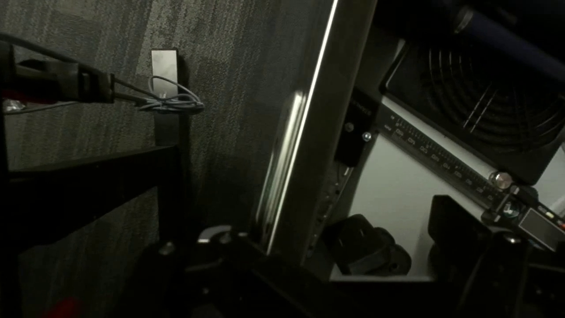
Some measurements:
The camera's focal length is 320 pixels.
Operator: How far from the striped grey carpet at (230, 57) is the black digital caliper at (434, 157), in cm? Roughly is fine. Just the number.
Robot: 86
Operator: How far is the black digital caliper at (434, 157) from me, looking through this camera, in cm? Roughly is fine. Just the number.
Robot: 21
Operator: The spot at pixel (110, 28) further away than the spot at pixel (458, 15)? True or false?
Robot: True.
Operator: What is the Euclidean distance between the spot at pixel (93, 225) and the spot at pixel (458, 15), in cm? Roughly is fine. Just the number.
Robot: 110
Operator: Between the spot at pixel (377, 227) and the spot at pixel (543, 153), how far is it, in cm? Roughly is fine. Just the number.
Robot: 12
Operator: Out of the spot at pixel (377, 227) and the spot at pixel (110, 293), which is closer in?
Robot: spot at pixel (377, 227)
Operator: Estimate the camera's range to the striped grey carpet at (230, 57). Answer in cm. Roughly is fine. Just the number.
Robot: 98
